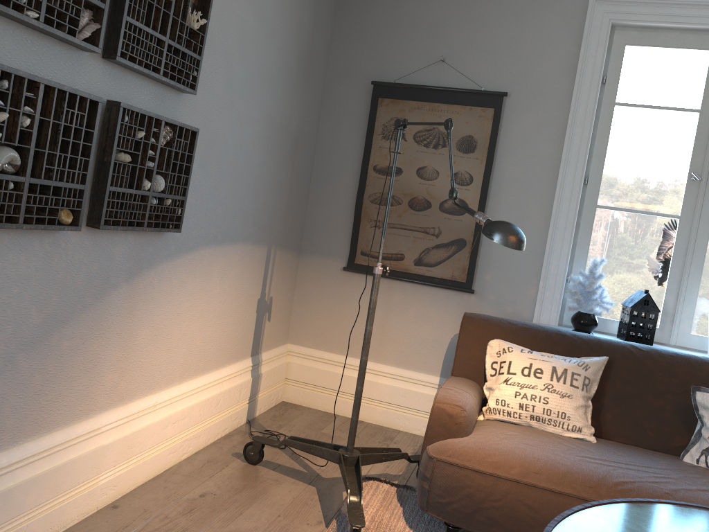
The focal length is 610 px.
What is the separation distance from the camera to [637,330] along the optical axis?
3135 millimetres

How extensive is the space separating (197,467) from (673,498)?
189 cm

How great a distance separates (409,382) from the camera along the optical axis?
3.62m

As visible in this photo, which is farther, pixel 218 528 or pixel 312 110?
pixel 312 110

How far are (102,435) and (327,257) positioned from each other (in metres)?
1.84

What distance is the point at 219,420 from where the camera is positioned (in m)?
3.06

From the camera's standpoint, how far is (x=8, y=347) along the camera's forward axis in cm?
178

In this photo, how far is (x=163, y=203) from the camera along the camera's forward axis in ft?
7.48

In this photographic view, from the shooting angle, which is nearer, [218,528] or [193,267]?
[218,528]

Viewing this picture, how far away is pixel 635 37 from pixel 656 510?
2.51 metres

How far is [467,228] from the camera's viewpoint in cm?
348

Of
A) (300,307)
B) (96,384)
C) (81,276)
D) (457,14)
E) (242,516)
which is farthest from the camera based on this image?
(300,307)

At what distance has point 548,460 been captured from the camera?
2233 mm

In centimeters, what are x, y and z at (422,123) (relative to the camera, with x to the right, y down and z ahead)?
(27, -54, 242)

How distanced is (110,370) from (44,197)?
77cm

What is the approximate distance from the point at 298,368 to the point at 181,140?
1.90m

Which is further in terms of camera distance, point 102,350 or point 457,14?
point 457,14

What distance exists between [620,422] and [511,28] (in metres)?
2.16

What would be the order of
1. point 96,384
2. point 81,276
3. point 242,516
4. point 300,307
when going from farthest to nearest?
point 300,307, point 242,516, point 96,384, point 81,276

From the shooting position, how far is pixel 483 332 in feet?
9.55

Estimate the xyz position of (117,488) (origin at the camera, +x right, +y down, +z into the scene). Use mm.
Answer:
(-902, 859, 2335)

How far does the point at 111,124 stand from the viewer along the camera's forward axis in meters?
1.96

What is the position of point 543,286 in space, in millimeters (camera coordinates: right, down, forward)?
(1039, 134, 3370)
